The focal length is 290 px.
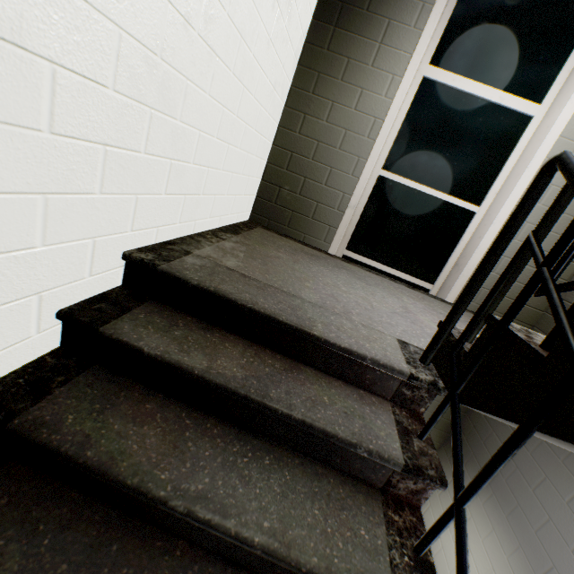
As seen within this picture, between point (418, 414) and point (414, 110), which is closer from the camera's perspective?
point (418, 414)

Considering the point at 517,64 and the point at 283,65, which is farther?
the point at 517,64

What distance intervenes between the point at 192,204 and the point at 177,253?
39 centimetres

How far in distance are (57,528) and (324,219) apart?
8.69 feet

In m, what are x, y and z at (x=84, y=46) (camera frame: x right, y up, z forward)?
(-0.55, 0.65, 0.78)

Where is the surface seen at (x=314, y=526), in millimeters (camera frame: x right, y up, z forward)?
(83, -722, 867)

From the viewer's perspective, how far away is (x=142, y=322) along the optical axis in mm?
1158

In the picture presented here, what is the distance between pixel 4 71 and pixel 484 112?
10.5 feet

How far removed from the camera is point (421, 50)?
2.30 meters

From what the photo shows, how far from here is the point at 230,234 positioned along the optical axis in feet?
7.16

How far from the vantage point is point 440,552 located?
2770mm

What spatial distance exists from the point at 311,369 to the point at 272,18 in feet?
6.71

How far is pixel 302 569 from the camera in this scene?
769 millimetres

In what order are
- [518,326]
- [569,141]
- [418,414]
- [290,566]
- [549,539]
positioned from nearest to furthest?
[290,566] < [518,326] < [418,414] < [549,539] < [569,141]

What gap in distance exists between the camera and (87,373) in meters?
1.06

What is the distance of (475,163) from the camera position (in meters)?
2.64

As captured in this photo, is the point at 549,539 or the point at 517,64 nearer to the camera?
the point at 549,539

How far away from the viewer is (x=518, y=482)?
2314 mm

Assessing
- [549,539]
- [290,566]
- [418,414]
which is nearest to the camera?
[290,566]

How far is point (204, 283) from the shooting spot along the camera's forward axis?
1.27 metres

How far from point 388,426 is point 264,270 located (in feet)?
3.37

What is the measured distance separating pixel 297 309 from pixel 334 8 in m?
2.59

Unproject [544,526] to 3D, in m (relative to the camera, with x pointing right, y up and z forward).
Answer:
(1.81, -1.68, 2.01)
